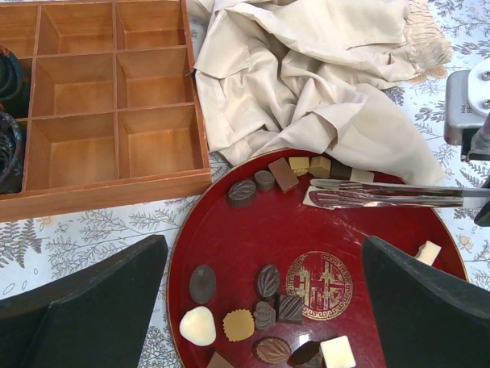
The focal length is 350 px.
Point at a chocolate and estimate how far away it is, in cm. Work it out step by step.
Location: (202, 282)
Edge pixels: (202, 265), (202, 303)
Span in the image = 303 - 265 = 38 px
Physical span ~ 3.6 cm
Depth = focal length * physical span / span in the image = 350 * 3.6 / 38 = 33.2 cm
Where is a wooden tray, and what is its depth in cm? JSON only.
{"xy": [117, 149], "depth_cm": 35.1}
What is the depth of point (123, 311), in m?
0.107
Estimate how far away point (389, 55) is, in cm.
46.8
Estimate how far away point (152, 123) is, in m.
0.391
